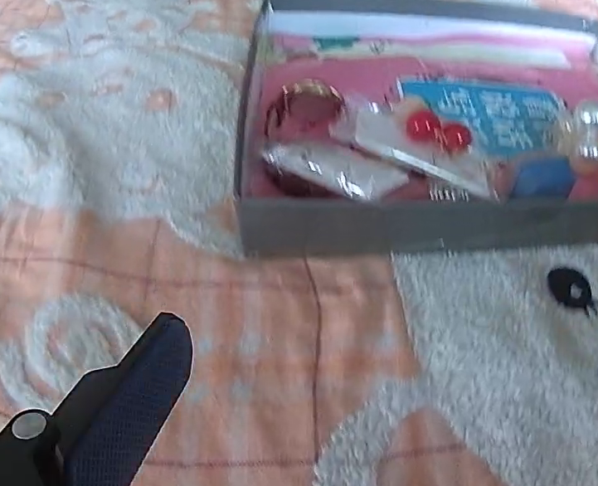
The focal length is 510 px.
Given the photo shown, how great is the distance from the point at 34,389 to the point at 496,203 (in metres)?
0.220

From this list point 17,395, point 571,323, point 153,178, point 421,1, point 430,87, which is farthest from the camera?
point 421,1

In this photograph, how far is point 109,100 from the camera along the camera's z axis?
1.076ft

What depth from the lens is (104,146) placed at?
29.3cm

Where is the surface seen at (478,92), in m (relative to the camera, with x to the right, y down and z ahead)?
(0.124, -0.105, 0.329)

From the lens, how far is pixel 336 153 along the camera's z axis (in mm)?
237

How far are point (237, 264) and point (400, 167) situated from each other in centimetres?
8.9

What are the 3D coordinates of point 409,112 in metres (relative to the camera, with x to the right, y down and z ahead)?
(0.054, -0.064, 0.242)

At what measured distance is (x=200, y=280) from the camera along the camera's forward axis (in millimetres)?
232

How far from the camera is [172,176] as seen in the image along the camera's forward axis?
281mm

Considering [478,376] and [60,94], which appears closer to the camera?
[478,376]

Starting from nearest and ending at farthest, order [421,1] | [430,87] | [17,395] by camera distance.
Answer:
[17,395] → [430,87] → [421,1]

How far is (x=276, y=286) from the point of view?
230mm

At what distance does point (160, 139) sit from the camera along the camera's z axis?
300 mm

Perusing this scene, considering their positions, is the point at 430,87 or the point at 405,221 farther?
the point at 430,87

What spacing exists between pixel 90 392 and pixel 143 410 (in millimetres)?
12

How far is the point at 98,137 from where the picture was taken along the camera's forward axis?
299 millimetres

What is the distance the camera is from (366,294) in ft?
0.747

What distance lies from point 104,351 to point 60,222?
8.0 centimetres

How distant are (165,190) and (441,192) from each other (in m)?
0.146

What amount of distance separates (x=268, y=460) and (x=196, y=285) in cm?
8.6

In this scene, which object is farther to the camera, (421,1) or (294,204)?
(421,1)

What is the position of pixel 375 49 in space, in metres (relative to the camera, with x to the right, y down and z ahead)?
(0.056, -0.149, 0.371)
